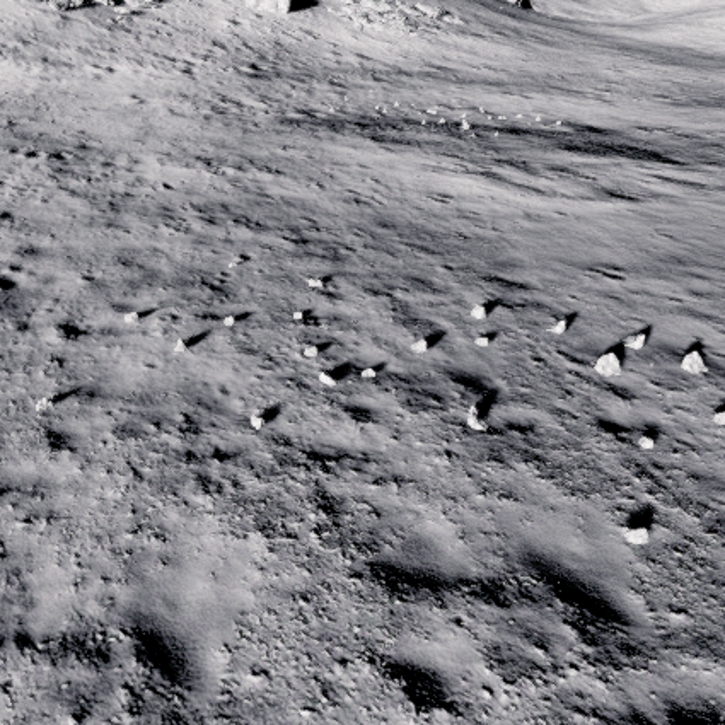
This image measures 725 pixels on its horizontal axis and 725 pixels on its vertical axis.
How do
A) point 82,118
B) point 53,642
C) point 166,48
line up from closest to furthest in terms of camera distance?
point 53,642 → point 82,118 → point 166,48

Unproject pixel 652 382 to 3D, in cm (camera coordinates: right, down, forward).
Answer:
(466, 36, 865)

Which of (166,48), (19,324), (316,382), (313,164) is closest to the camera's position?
(316,382)

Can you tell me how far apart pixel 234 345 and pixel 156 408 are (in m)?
2.05

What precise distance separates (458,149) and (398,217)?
9461 millimetres

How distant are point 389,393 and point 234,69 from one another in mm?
37776

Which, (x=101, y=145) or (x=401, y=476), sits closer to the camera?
(x=401, y=476)

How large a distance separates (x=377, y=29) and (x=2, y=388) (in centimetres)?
5252

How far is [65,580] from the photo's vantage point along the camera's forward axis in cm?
553

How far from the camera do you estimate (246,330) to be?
10.3 metres

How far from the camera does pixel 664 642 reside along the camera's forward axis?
478 cm

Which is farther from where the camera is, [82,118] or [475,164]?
[82,118]

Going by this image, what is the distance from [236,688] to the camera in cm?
449

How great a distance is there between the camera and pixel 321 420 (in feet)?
25.8

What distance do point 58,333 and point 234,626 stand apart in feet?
24.1

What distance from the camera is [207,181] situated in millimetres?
18800

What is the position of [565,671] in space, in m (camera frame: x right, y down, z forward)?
(1.84, 2.79, 4.55)

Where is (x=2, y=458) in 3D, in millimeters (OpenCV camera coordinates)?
(-4753, 1295, 7252)

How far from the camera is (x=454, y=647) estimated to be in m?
4.78

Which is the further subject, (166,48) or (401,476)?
(166,48)

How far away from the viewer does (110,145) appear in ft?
75.3

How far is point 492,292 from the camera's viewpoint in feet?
38.3

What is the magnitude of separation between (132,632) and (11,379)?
563 centimetres
